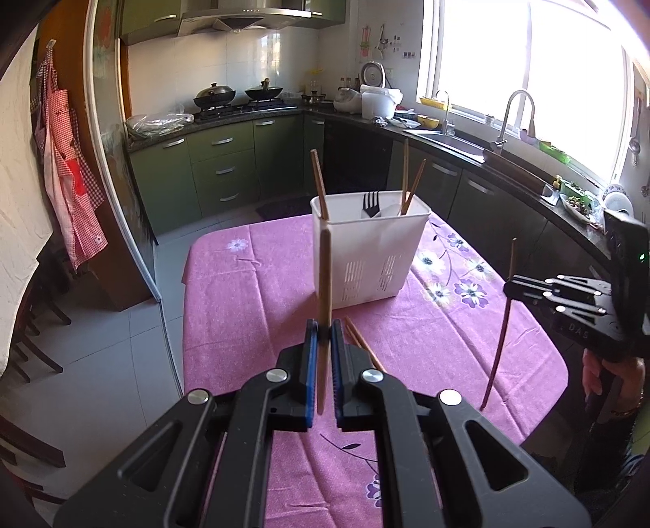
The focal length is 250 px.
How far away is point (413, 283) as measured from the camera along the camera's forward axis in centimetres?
41.4

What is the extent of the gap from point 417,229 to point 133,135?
174.3 centimetres

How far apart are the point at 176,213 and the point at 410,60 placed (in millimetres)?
2004

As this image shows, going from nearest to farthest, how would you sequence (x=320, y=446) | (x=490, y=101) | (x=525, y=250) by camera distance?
(x=320, y=446), (x=525, y=250), (x=490, y=101)

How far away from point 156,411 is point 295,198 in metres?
1.819

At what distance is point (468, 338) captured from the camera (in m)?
0.329

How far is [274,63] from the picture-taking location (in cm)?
166.2

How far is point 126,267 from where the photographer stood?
3.270 feet

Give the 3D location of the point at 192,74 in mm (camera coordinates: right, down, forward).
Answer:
(-1026, -1518, 1341)

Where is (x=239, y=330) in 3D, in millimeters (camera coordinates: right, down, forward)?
(-119, 91, 336)

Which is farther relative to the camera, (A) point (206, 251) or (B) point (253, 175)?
(B) point (253, 175)

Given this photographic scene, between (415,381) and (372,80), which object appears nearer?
(415,381)

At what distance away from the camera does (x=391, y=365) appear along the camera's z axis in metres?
0.302

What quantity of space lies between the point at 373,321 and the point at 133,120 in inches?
70.54

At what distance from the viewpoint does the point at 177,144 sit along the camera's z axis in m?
1.268

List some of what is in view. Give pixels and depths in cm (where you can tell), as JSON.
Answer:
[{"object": "pale wooden chopstick", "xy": [325, 276]}, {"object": "white utensil caddy", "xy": [365, 252], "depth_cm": 29.9}, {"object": "sink", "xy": [454, 139], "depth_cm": 114.5}, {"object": "dark brown chopstick", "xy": [503, 326]}, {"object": "black fork", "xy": [370, 202], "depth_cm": 32.1}, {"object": "purple floral cloth", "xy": [252, 292], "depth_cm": 38.9}]

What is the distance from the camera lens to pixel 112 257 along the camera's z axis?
3.005 ft

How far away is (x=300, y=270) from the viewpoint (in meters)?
0.429
